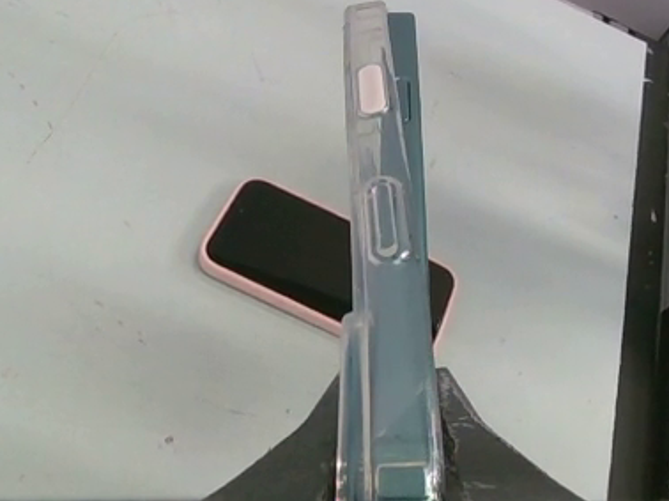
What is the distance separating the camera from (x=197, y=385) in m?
0.374

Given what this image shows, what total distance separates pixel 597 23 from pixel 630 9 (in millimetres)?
76

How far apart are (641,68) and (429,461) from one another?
0.652 m

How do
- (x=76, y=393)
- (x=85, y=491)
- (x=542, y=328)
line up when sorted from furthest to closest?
(x=542, y=328), (x=76, y=393), (x=85, y=491)

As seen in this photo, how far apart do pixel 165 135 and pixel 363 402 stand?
1.314 ft

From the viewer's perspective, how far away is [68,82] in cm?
47.0

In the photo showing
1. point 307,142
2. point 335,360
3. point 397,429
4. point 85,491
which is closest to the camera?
point 397,429

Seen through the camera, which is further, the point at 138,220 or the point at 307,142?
the point at 307,142

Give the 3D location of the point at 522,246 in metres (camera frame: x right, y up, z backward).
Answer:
(0.134, 0.002, -0.481)

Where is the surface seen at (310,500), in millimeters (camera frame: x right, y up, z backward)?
(-3, -30, -81)

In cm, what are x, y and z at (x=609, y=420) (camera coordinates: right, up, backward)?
(17.5, -10.8, -41.8)

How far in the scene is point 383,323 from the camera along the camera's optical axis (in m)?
0.096

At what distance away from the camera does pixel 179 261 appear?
1.360 feet

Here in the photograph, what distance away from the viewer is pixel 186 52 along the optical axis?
0.510m

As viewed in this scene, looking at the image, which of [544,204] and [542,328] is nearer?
[542,328]

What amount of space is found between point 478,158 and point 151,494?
0.328 m

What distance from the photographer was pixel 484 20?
2.024 ft

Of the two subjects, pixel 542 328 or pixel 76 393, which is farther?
pixel 542 328

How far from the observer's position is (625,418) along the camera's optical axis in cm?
42.3

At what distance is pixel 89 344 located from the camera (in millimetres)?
374

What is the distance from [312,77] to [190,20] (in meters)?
0.097

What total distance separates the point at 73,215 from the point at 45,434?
0.430 ft

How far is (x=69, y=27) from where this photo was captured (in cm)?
49.7
